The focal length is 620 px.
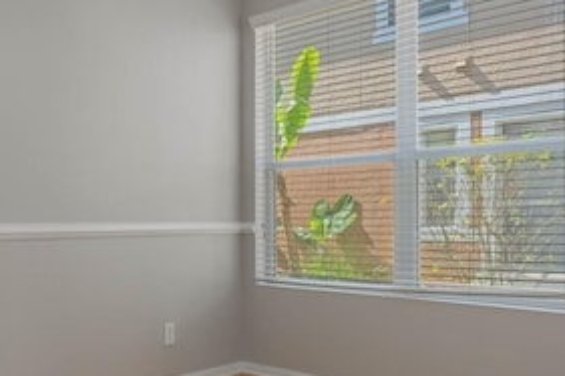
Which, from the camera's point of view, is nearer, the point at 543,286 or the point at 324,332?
the point at 543,286

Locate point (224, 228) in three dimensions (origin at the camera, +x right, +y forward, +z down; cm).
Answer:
(-37, 377, 25)

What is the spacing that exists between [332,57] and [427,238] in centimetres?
113

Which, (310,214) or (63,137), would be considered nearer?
(63,137)

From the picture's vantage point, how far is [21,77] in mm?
2615

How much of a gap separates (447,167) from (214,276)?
4.60ft

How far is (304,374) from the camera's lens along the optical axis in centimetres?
361

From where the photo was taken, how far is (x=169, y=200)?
11.2 ft

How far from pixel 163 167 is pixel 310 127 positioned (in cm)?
89

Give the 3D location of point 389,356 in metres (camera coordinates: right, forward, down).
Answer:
(0.52, 3.34, 0.87)

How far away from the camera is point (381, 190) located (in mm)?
3445

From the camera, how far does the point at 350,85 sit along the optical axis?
140 inches

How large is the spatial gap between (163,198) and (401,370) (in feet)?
4.97

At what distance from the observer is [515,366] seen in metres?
3.01

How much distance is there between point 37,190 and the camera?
2668mm

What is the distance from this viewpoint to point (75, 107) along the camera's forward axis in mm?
2883

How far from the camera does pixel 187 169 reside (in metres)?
3.55

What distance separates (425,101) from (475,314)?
1.06m

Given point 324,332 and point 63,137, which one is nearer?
point 63,137

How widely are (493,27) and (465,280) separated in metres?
1.18

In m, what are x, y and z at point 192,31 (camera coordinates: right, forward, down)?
(-0.54, 3.63, -0.92)
